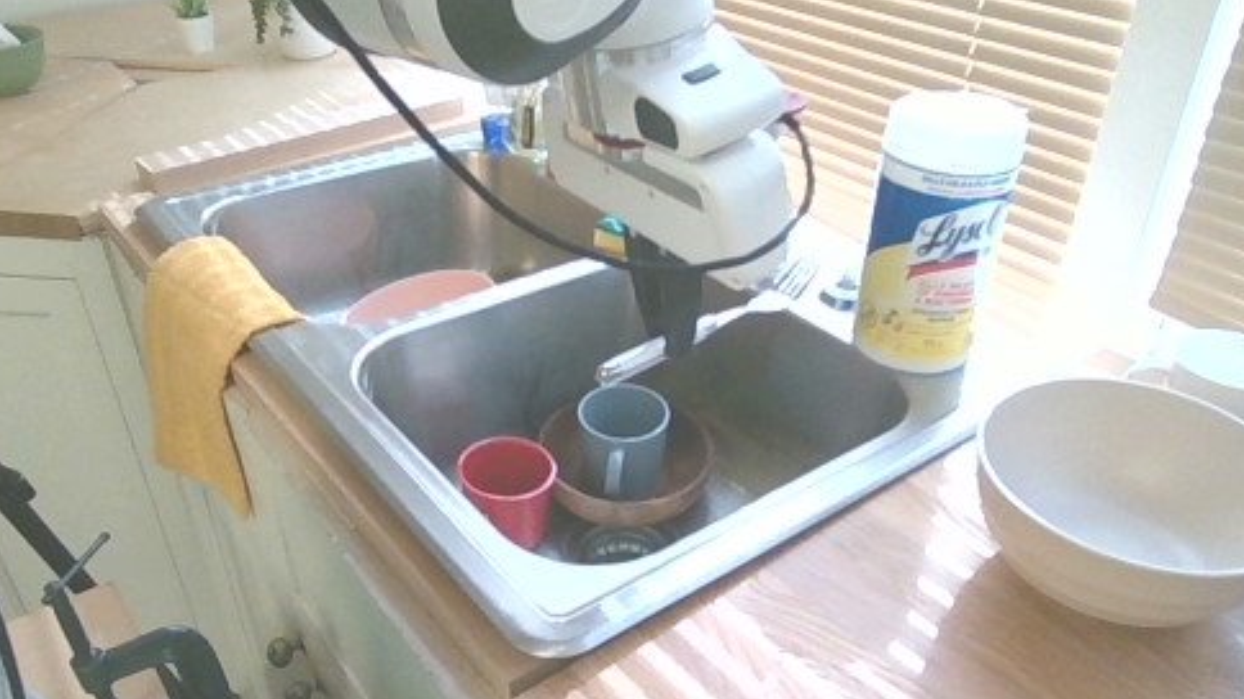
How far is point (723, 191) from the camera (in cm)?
50.8
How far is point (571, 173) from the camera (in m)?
0.650
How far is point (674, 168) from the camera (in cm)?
54.9
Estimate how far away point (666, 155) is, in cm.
52.6
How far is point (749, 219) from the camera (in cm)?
52.0
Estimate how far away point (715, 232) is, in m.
0.540
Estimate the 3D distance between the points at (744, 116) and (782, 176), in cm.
4.0
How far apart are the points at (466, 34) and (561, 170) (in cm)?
23.4
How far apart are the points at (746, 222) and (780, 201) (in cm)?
2.3
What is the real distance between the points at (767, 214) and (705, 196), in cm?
3.5
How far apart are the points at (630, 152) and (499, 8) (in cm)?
17.1
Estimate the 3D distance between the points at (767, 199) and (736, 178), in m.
0.023
